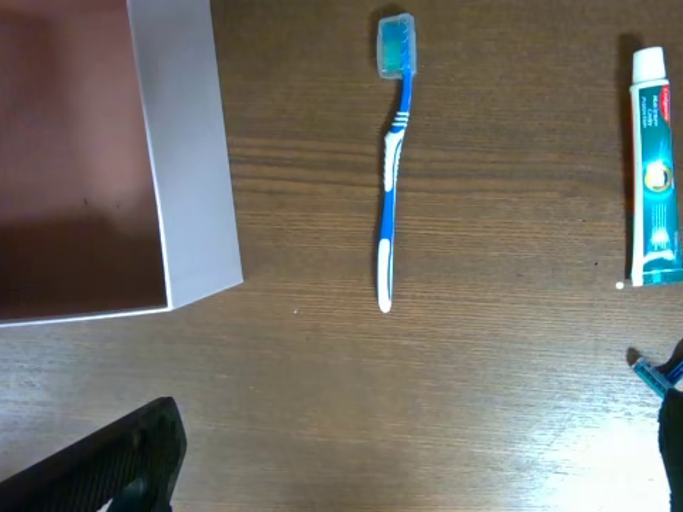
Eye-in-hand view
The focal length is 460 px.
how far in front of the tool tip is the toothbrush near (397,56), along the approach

0.243 meters.

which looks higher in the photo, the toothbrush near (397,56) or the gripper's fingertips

The toothbrush near (397,56).

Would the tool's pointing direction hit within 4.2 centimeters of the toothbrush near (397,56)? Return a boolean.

False

